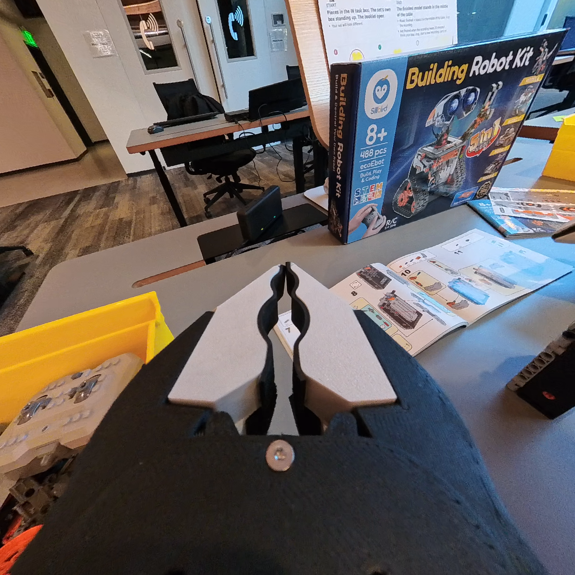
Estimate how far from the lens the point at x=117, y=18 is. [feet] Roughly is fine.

9 feet.

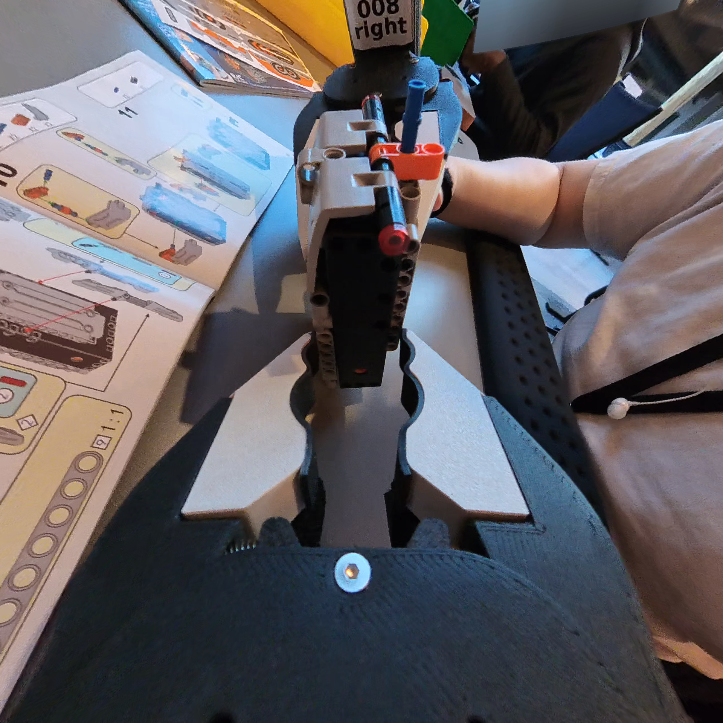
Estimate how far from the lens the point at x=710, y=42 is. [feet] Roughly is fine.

14 feet.

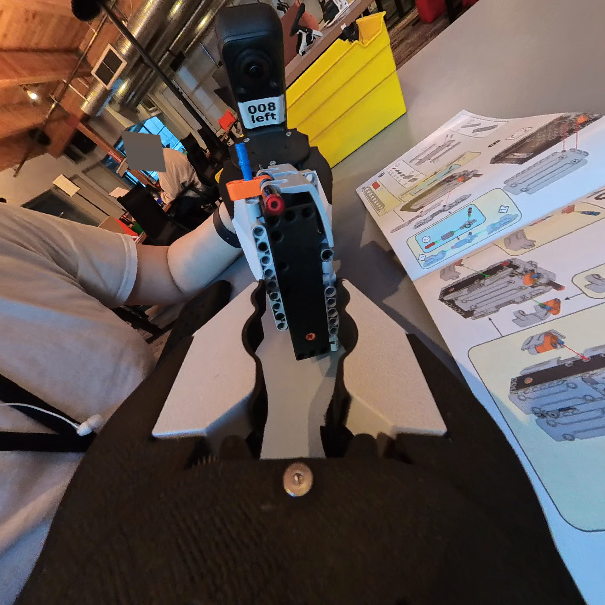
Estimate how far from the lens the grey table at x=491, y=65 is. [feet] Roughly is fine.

1 foot.

